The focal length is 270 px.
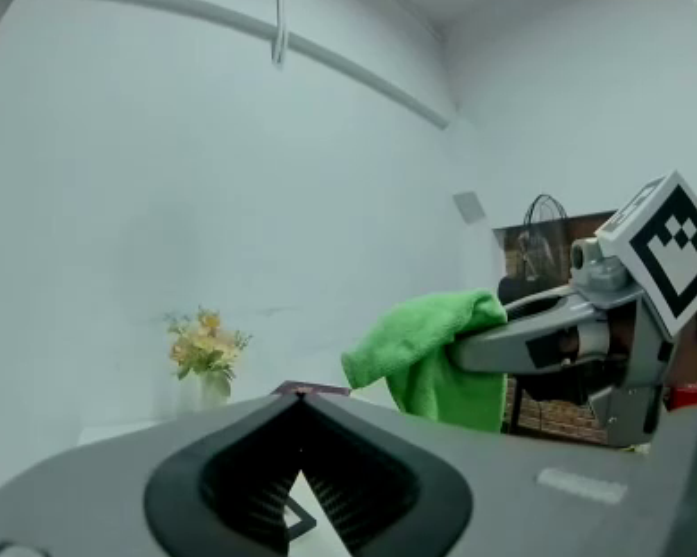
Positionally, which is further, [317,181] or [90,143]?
[317,181]

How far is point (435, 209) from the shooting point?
4.930 ft

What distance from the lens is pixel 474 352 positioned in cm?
18.0

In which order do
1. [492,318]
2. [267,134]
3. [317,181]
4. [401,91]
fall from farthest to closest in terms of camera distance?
[401,91], [317,181], [267,134], [492,318]

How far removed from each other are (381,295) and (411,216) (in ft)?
1.499

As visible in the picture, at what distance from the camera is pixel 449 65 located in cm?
177.4

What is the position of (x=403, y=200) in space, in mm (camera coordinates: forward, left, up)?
(1296, -271, 375)

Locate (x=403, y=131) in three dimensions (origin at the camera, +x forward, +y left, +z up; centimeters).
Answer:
(136.1, -31.6, 78.9)

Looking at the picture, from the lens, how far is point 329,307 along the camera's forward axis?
959mm

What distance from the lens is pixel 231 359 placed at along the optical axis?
47.8cm

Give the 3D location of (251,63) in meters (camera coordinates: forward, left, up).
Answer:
(0.780, 0.325, 0.799)

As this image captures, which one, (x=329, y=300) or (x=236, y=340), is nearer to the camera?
(x=236, y=340)

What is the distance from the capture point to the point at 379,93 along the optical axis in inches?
49.83

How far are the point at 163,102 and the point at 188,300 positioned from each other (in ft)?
1.979

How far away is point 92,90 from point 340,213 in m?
0.924

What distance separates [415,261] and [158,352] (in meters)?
1.145

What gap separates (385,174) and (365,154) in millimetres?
139

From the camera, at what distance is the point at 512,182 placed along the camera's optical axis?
62.24 inches

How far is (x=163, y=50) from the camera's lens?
56.8 centimetres

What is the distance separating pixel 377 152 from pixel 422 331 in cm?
120.0

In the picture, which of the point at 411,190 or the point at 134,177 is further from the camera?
the point at 411,190

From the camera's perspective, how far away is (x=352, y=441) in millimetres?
77

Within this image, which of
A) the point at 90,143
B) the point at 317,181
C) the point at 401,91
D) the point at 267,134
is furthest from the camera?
the point at 401,91
